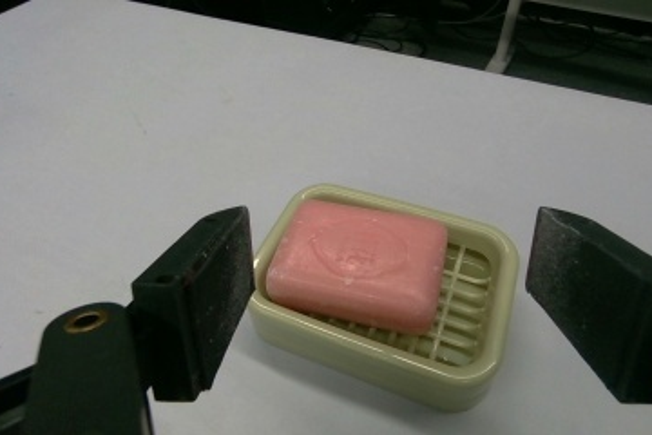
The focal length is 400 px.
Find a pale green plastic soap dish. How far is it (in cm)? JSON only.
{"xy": [437, 367], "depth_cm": 15.8}
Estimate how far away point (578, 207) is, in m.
0.247
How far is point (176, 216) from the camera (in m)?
0.257
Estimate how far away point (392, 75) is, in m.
0.349
